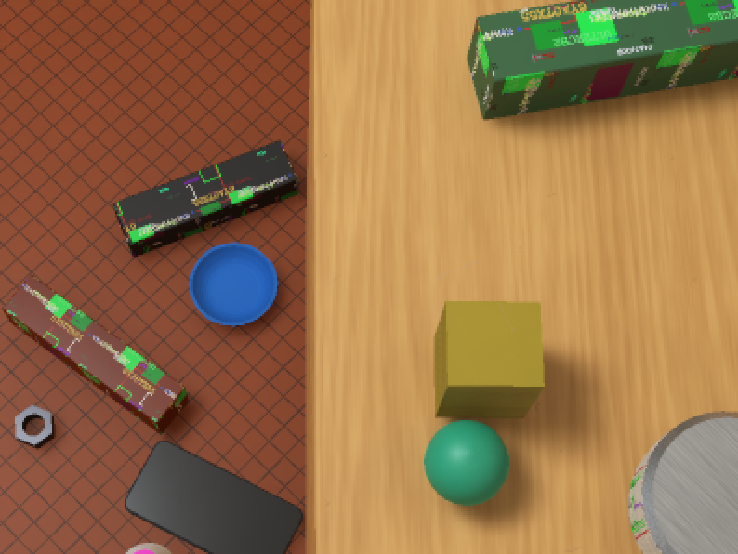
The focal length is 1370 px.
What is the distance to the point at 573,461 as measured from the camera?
2.187 ft

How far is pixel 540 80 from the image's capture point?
696 mm

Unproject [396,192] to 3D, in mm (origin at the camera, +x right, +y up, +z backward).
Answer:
(14, 44, -710)

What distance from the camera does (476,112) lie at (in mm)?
728

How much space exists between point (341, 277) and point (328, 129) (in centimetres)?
8.4

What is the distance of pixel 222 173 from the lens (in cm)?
128.6

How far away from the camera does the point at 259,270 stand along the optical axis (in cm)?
128.6

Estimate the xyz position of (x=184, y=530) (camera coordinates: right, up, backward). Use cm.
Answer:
(-16.2, -22.3, -119.9)

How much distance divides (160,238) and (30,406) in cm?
19.5

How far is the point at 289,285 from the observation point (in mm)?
1291

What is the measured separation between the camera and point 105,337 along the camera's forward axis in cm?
121.6

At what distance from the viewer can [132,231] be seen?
4.139 ft

